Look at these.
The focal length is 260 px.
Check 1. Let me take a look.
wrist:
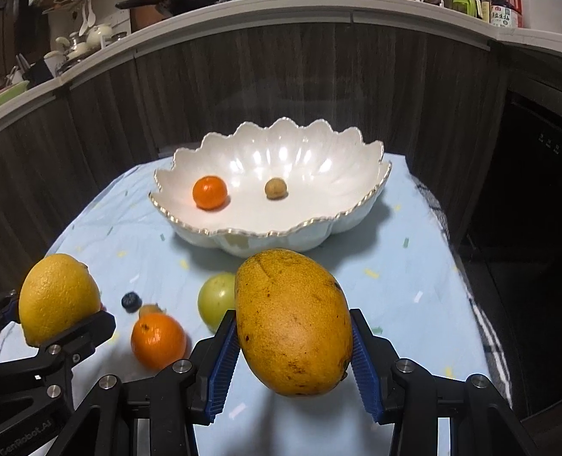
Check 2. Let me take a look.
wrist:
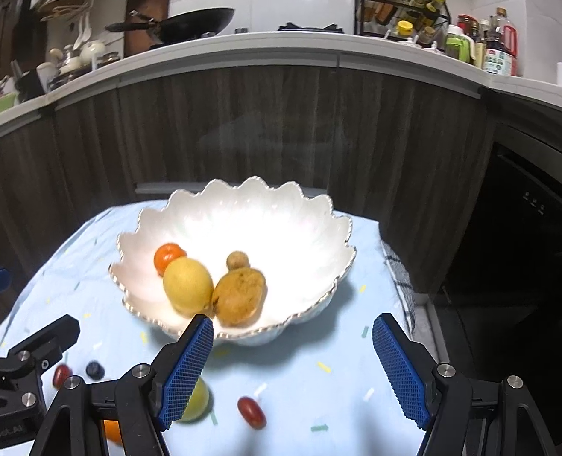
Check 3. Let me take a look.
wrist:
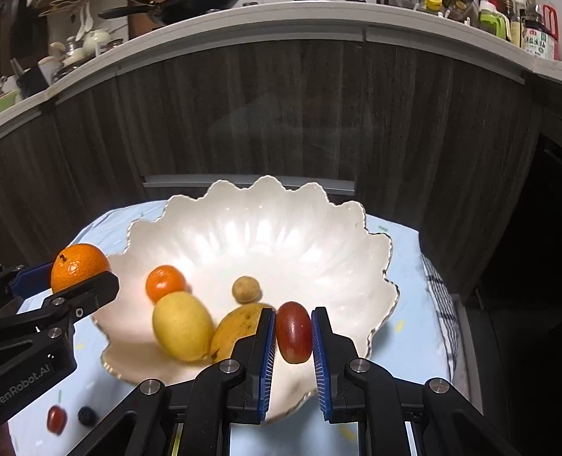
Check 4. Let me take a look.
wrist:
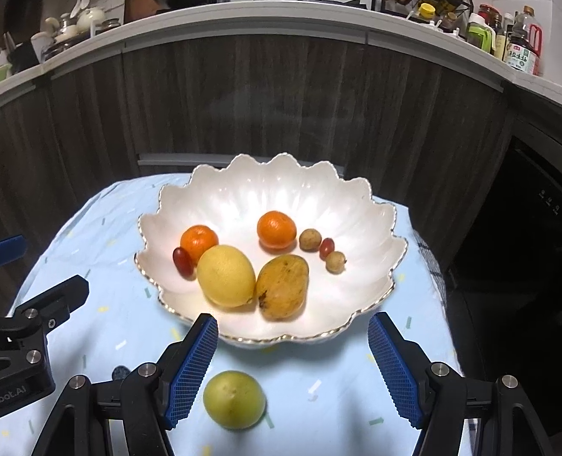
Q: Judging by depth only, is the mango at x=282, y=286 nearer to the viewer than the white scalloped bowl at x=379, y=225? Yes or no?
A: yes
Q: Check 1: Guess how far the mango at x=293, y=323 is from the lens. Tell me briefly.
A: Roughly 0.090 m.
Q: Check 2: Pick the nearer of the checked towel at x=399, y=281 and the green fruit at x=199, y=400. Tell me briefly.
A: the green fruit
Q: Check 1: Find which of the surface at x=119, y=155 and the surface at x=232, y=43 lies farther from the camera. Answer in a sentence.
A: I think the surface at x=119, y=155.
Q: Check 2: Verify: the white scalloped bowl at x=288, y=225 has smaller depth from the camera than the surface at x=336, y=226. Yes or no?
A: no
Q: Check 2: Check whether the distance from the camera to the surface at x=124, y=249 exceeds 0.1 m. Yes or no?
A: yes
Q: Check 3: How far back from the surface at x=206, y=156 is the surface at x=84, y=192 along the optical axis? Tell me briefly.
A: Just about 0.174 m.
